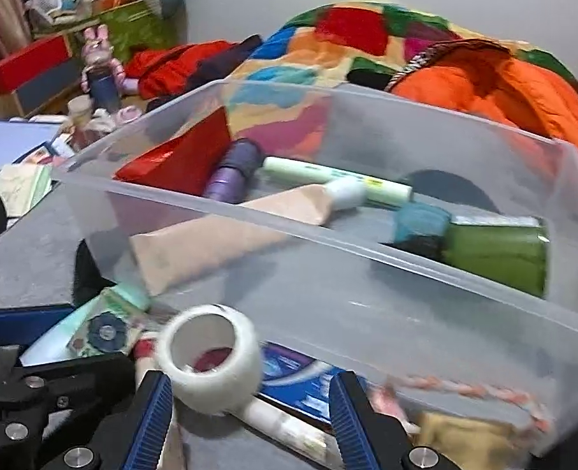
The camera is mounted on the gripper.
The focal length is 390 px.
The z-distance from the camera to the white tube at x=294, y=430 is 0.132 meters.
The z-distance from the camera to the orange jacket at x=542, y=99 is 0.356 meters.
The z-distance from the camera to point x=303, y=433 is 0.131 meters.
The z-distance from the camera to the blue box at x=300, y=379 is 0.155 meters.
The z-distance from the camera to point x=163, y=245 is 0.165 meters.
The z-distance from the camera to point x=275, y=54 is 0.712 meters.
